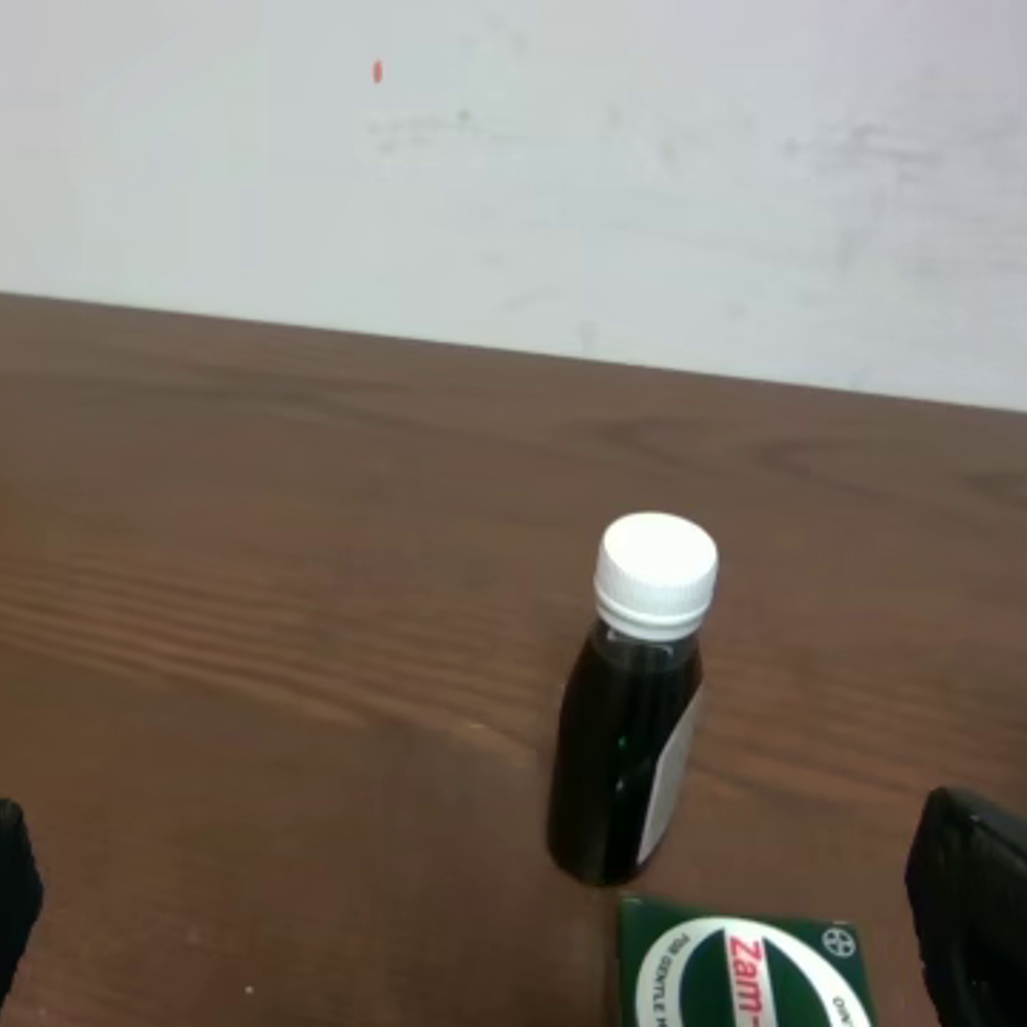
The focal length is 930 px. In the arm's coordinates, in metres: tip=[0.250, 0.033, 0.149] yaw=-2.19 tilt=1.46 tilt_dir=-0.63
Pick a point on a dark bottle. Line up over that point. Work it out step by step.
Dark bottle: pixel (640, 700)
Where the gripper would land: below the image
Gap right in the image ≈ 0.055 m
Gap up in the image ≈ 0.118 m
Image right, in the arm's axes = (cos(yaw), sin(yaw)) = (cos(-2.19), sin(-2.19)) = (-0.580, -0.814)
Image up, in the arm's axes = (-sin(yaw), cos(yaw)) = (0.814, -0.580)
Move = gap right * image right + gap up * image up = 0.055 * (-0.580, -0.814) + 0.118 * (0.814, -0.580) = (0.064, -0.113) m
New position = tip + move = (0.250, 0.033) + (0.064, -0.113) = (0.314, -0.080) m
Length of the move = sqrt(0.064^2 + (-0.113)^2) = 0.130 m
Lined up already (within 0.02 m)? 0.130 >= 0.02, so no
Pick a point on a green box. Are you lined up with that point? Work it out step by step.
Green box: pixel (746, 979)
Where the gripper would land: below the image
Gap right in the image ≈ 0.079 m
Gap up in the image ≈ 0.068 m
Image right, in the arm's axes = (cos(yaw), sin(yaw)) = (cos(-2.19), sin(-2.19)) = (-0.580, -0.814)
Image up, in the arm's axes = (-sin(yaw), cos(yaw)) = (0.814, -0.580)
Move = gap right * image right + gap up * image up = 0.079 * (-0.580, -0.814) + 0.068 * (0.814, -0.580) = (0.010, -0.104) m
New position = tip + move = (0.250, 0.033) + (0.010, -0.104) = (0.260, -0.071) m
Length of the move = sqrt(0.010^2 + (-0.104)^2) = 0.104 m
Lined up (within 0.02 m)? 0.104 >= 0.02, so no
